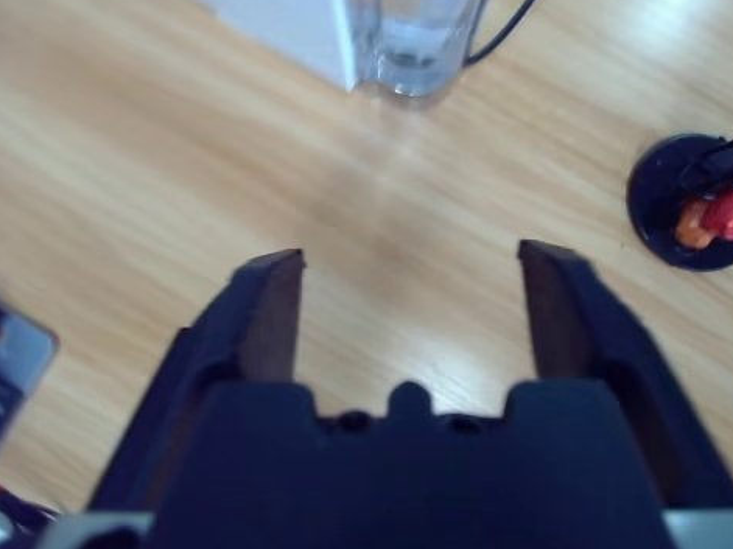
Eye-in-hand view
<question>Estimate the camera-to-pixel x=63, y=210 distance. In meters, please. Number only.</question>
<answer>0.369</answer>
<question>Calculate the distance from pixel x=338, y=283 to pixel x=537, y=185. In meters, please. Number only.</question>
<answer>0.174</answer>
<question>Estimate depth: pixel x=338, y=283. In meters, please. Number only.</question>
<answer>0.354</answer>
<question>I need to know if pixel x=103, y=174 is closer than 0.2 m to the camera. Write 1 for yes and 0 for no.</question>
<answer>0</answer>
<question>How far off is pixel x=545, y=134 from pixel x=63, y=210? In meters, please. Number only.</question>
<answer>0.377</answer>
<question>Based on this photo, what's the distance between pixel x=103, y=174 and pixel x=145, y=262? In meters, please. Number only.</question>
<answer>0.076</answer>
